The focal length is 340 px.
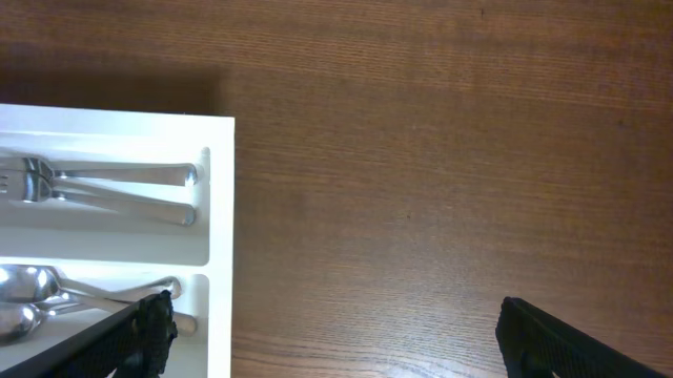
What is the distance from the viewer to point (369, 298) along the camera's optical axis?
316 millimetres

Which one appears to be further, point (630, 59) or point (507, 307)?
point (630, 59)

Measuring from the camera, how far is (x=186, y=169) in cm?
30.1

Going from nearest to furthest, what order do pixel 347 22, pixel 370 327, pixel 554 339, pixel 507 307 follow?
1. pixel 554 339
2. pixel 507 307
3. pixel 347 22
4. pixel 370 327

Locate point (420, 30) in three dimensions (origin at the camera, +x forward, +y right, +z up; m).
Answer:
(0.296, 0.075, 0.137)

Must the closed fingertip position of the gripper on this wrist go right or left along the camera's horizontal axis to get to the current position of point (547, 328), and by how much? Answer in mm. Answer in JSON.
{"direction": "right", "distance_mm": 47}

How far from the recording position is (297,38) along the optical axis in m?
0.297

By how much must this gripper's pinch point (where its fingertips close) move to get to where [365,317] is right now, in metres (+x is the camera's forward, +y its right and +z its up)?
(0.223, 0.030, -0.087)

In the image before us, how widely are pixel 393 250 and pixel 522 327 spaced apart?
9.08 inches

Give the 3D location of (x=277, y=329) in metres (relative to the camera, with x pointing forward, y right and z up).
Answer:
(0.319, -0.053, -0.133)

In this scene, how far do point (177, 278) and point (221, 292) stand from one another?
7.0cm

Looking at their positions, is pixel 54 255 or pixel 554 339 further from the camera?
pixel 54 255

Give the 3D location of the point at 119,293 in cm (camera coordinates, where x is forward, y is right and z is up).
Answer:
(31.1, -19.7, -9.8)

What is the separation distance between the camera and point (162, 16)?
11.66 inches

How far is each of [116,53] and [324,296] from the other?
288mm

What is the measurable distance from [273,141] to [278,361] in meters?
0.208

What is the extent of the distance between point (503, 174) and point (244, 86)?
0.244 m

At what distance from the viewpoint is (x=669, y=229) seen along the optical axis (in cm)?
30.8

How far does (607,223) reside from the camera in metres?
0.309

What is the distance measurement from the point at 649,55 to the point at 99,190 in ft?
1.640

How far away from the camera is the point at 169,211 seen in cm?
30.3

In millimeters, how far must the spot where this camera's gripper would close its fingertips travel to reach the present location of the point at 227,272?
192

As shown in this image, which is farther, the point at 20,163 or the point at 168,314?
the point at 20,163

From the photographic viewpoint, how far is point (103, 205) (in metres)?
0.303

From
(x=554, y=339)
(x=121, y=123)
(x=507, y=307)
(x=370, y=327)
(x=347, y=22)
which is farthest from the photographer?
(x=370, y=327)

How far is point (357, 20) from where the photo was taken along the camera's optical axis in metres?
0.295

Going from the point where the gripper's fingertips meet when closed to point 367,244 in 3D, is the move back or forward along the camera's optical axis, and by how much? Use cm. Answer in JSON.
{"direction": "forward", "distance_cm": 21.7}
